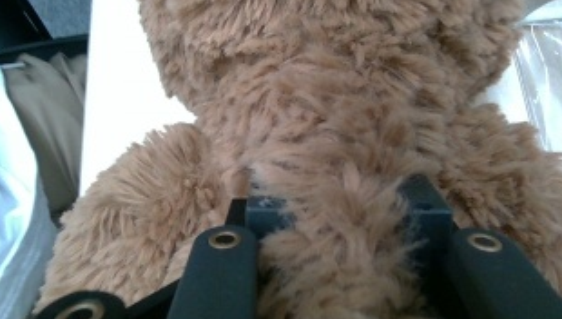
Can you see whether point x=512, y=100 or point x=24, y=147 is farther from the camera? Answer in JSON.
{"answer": "point x=24, y=147"}

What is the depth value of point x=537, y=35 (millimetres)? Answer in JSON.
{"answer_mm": 212}

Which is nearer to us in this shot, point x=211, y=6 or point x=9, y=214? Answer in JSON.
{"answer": "point x=211, y=6"}

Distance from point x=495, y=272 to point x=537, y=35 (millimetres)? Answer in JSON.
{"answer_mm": 204}

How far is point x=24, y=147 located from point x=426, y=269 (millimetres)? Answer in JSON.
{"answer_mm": 312}

